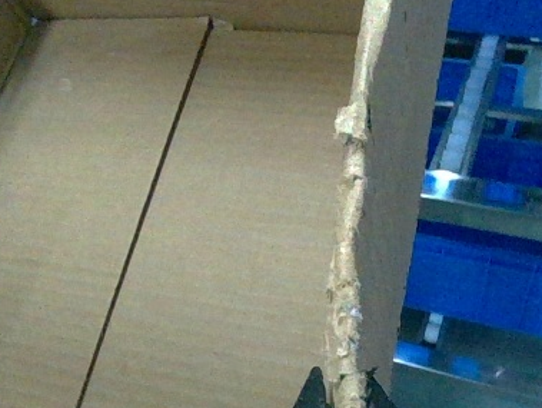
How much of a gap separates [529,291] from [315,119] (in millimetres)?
690

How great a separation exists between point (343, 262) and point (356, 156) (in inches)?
0.70

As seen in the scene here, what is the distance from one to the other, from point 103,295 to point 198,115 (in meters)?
0.125

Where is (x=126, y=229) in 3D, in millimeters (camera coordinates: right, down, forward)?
(-85, 15, 338)

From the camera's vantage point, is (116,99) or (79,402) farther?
(116,99)

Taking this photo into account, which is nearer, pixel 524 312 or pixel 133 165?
pixel 133 165

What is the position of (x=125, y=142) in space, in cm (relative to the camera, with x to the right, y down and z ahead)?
(-9.2, -3.8, 36.7)

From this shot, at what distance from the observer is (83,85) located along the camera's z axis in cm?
39.6

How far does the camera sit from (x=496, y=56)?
0.890m

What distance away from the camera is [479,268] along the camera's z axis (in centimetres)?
89.6

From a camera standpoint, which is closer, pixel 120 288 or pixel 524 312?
pixel 120 288

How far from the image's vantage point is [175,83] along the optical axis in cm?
37.8

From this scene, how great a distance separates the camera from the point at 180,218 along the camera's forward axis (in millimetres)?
334

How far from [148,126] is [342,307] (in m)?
0.300

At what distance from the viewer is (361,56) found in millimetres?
104

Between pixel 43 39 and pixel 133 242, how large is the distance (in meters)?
0.186

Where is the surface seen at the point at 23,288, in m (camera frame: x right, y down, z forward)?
(-0.144, 0.049, 0.335)

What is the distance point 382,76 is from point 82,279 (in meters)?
0.264

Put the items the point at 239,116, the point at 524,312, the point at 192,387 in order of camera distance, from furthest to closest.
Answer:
the point at 524,312 → the point at 239,116 → the point at 192,387

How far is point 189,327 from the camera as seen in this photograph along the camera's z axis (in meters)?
0.302

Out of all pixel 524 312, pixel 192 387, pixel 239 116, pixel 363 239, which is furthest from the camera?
pixel 524 312

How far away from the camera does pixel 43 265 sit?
0.339 meters

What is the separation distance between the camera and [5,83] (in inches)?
16.26
